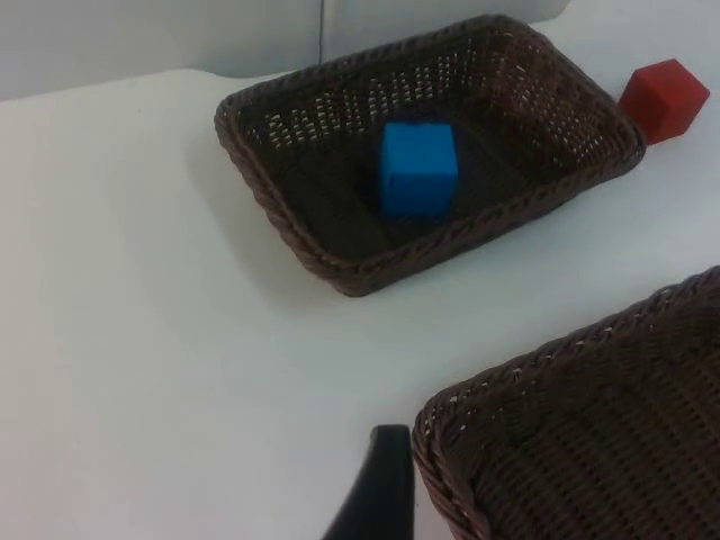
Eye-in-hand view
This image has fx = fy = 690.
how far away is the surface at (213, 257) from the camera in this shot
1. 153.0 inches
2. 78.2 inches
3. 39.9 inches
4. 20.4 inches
4

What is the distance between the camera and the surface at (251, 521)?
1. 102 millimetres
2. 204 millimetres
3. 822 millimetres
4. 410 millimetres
4

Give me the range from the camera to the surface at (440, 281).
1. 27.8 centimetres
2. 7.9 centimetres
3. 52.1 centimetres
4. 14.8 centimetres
3

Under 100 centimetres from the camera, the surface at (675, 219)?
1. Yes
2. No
1

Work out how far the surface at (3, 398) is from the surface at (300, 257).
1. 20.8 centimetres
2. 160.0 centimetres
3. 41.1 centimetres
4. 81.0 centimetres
1

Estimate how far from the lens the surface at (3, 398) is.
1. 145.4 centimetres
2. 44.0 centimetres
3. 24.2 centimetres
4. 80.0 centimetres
2

